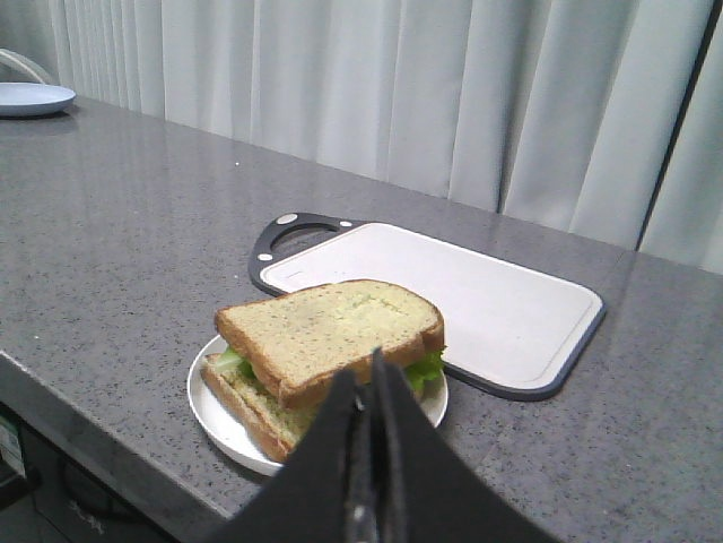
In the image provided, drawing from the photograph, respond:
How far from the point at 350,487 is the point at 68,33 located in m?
1.50

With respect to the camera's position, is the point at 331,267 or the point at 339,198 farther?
the point at 339,198

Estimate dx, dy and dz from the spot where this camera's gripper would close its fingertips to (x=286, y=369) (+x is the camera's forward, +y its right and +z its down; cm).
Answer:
(21.1, -4.5, 3.3)

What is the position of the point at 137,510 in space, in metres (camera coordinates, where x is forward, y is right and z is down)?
(0.368, -0.145, 0.165)

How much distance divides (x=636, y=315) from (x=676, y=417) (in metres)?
0.17

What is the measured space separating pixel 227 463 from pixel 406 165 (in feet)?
2.12

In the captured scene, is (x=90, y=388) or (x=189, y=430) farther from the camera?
(x=90, y=388)

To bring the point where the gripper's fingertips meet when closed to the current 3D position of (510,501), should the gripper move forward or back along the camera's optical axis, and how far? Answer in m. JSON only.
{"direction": "forward", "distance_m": 0.222}

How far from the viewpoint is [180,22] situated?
1085 millimetres

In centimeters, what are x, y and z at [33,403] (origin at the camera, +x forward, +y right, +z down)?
(41.2, -23.9, 10.6)

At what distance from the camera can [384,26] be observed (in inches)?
33.37

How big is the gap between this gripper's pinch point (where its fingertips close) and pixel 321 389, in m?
0.21

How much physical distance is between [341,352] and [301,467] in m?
0.27

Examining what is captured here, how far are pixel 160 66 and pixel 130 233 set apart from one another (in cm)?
64.5

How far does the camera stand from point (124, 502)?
0.38m

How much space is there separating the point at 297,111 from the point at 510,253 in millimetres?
498

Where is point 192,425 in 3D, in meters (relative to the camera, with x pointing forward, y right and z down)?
(0.373, -0.110, 0.111)

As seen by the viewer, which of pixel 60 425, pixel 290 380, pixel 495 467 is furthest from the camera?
pixel 60 425

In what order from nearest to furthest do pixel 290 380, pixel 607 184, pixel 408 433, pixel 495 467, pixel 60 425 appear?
pixel 408 433, pixel 290 380, pixel 495 467, pixel 60 425, pixel 607 184

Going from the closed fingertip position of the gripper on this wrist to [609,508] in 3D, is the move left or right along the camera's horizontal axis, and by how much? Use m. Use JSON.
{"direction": "right", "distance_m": 0.150}

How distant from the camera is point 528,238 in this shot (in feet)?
2.48

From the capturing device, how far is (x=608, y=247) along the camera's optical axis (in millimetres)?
752

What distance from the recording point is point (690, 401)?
1.478 feet

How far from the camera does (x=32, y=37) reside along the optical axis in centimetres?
138.8

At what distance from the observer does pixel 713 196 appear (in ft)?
2.25

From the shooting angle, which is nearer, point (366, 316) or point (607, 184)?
point (366, 316)

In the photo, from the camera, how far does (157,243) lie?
631 millimetres
